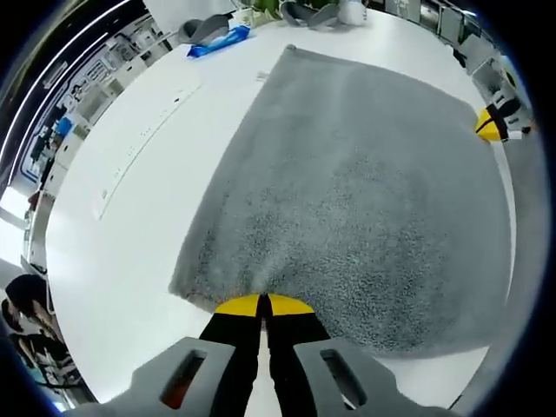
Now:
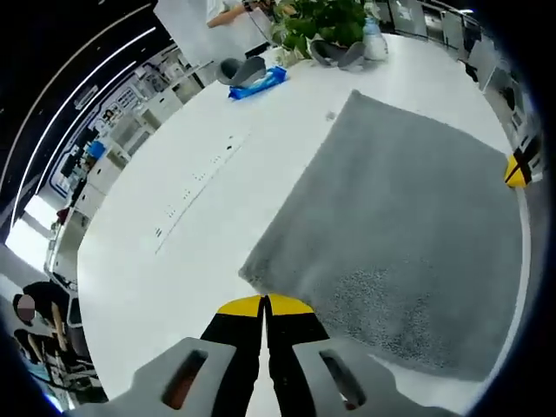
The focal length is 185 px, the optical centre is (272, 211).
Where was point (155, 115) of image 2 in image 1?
[122, 83]
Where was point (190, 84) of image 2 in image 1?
[161, 51]
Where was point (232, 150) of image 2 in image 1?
[179, 103]
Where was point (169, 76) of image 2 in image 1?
[139, 45]
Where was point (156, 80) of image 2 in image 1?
[126, 49]
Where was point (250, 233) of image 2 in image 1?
[181, 182]
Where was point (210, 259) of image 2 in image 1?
[143, 214]
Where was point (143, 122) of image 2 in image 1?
[110, 92]
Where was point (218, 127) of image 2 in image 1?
[171, 84]
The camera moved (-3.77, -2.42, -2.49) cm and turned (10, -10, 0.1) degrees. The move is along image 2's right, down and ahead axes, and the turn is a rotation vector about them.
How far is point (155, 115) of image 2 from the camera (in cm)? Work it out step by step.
Same point in image 1: (122, 83)
Lens distortion: too large to triangulate
Depth ~ 176.2 cm
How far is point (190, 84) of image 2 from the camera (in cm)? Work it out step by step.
Same point in image 1: (161, 51)
Lens distortion: too large to triangulate
Depth ~ 280.7 cm
